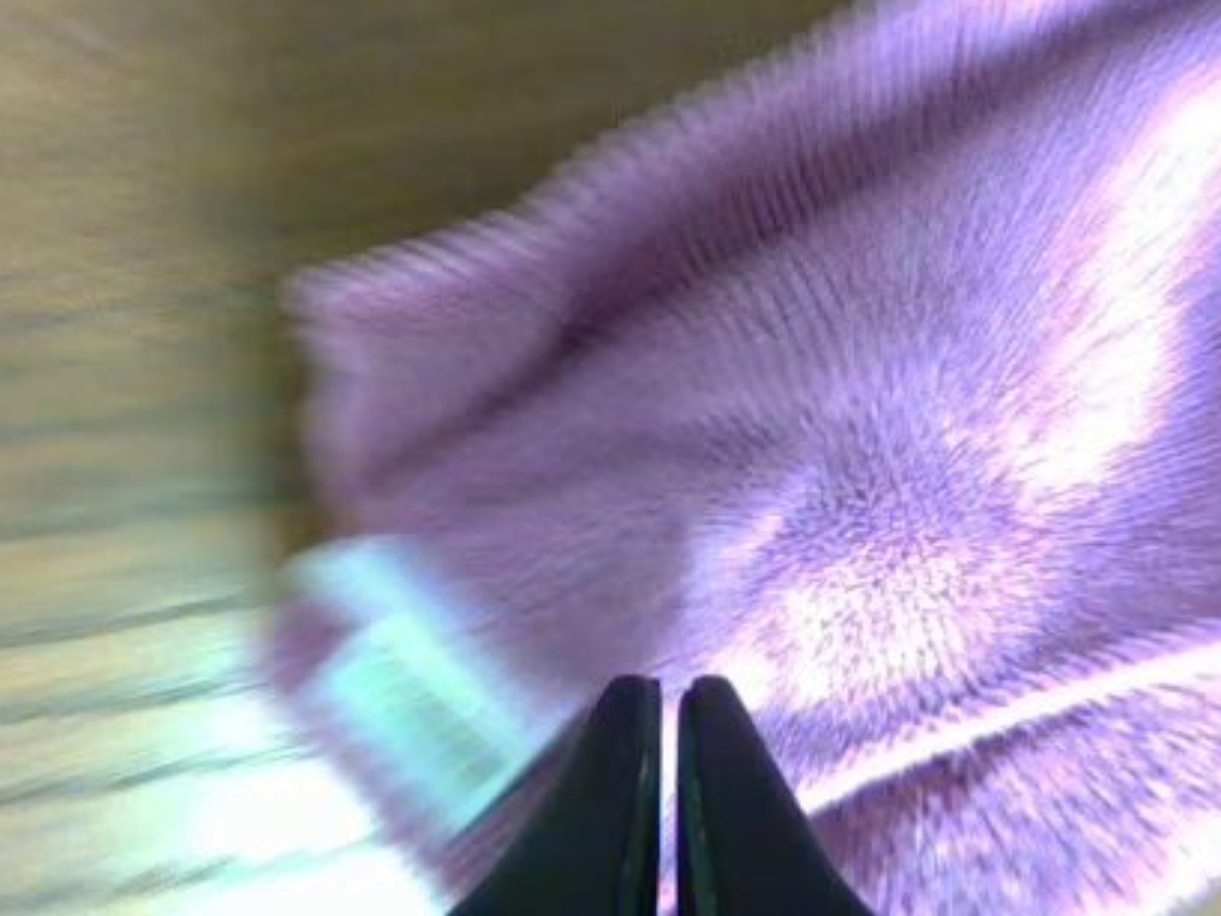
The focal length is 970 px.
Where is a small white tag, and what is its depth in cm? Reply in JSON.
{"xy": [413, 687], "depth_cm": 11.6}
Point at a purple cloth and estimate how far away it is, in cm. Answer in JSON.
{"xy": [1004, 395], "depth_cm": 11.9}
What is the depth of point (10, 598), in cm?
11.4
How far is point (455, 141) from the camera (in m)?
0.115
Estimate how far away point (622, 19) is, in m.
0.116
